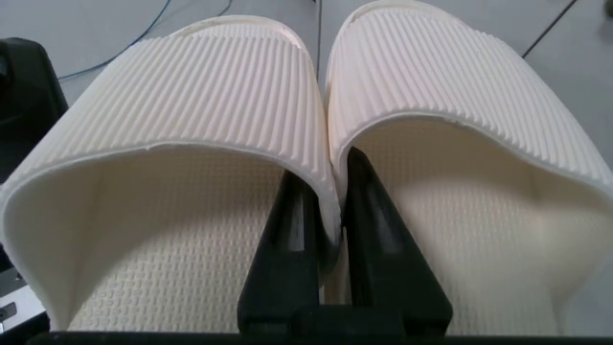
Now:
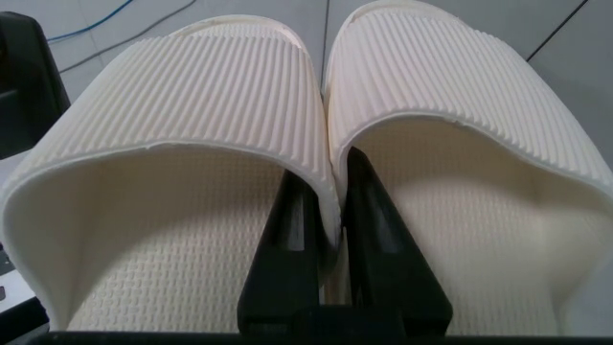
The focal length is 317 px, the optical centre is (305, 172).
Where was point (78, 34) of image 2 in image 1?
[96, 69]
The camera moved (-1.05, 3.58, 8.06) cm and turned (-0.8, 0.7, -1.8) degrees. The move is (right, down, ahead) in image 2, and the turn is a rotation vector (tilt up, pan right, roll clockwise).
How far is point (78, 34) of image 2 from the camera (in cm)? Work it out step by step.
In image 1: (96, 69)
Lens distortion: small
With the camera's turn undone = (96, 69) rotated by (0.8, -0.7, 1.8) degrees = (93, 57)
Disparity in y = 57 - 34 = 23 px
Pixels from centre = 57 - 172 = -115 px
Depth = (focal length * move down - pixels from centre * move ahead) / disparity = (317 * 3.58 - (-115) * 8.06) / 23 = (1134.86 - (-926.9)) / 23 = 2061.76 / 23 = 89.6 cm
